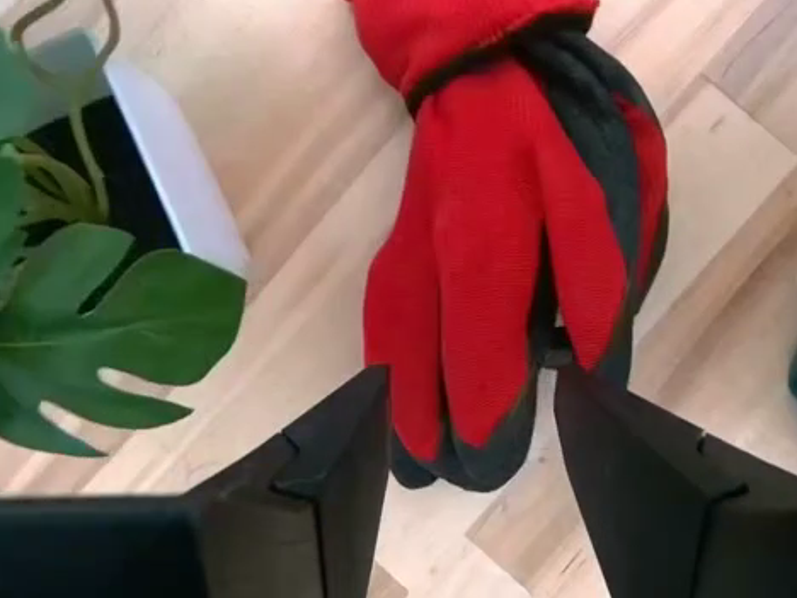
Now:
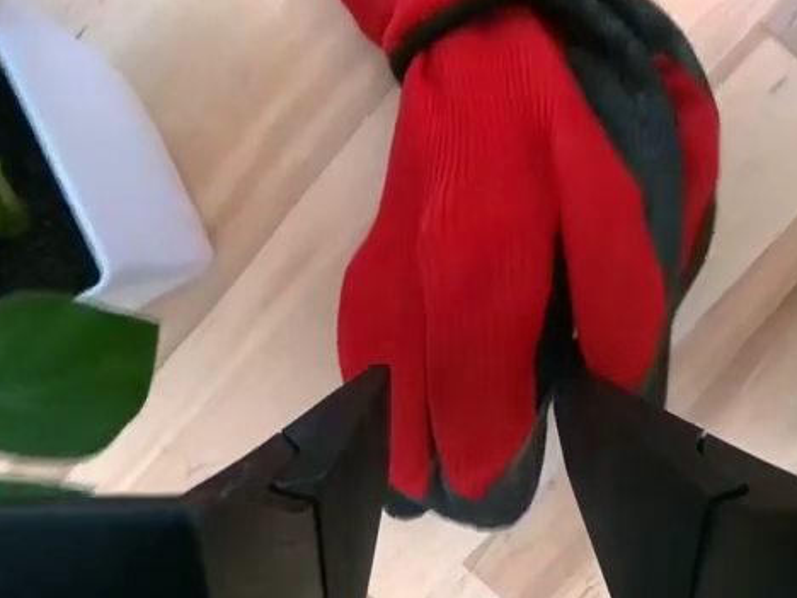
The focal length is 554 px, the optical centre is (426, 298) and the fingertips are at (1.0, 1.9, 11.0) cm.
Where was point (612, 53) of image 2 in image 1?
[582, 95]
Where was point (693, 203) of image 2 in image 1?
[649, 211]
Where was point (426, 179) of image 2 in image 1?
[437, 194]
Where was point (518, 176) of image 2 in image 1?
[512, 186]
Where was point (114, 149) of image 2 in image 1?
[184, 166]
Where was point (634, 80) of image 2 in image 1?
[600, 115]
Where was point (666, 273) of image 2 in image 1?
[628, 266]
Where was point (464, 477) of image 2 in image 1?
[471, 425]
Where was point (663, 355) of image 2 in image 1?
[628, 323]
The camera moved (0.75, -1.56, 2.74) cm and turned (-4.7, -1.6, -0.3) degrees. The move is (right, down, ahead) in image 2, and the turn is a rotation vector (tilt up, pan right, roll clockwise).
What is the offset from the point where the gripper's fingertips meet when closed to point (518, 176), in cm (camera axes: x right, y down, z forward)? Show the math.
Same point in image 1: (512, 186)
Lens distortion: small
With the camera's turn undone = (512, 186) rotated by (4.7, 1.6, 0.3) degrees = (531, 138)
Disparity in y = 138 - 176 = -38 px
Pixels from centre = 138 - 298 = -160 px
Depth = (focal length × move down - pixels from centre × move ahead) / disparity = (554 × (-1.56) - (-160) × 2.74) / (-38) = (-864.24 - (-438.4)) / (-38) = -425.84 / (-38) = 11.2 cm
Right of the camera = (x - centre x) × depth / focal length = (518 - 426) × 11.2 / 554 = 1.9 cm
Down from the camera = (y - centre y) × depth / focal length = (176 - 298) × 11.2 / 554 = -2.5 cm
Offset = (right, down, depth) - fingertips = (1.9, -2.5, 11.2) - (1.0, 1.9, 11.0) = (0.9, -4.4, 0.2) cm
Would the fingertips close on that exact spot? no
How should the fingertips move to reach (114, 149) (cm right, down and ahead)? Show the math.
Same point in image 1: (184, 166)
Lens distortion: small
With the camera's turn undone = (184, 166) rotated by (4.7, 1.6, 0.3) degrees = (198, 118)
Disparity in x = 198 - 114 = 84 px
Pixels from centre = 198 - 426 = -228 px
Depth = (focal length × move right - pixels from centre × move ahead) / disparity = (554 × 0.75 - (-228) × 2.74) / 84 = (415.5 - (-624.72)) / 84 = 1040.22 / 84 = 12.4 cm
Right of the camera = (x - centre x) × depth / focal length = (114 - 426) × 12.4 / 554 = -7.0 cm
Down from the camera = (y - centre y) × depth / focal length = (149 - 298) × 12.4 / 554 = -3.3 cm
Offset = (right, down, depth) - fingertips = (-7.0, -3.3, 12.4) - (1.0, 1.9, 11.0) = (-8.0, -5.2, 1.4) cm
Would the fingertips close on that exact spot? no
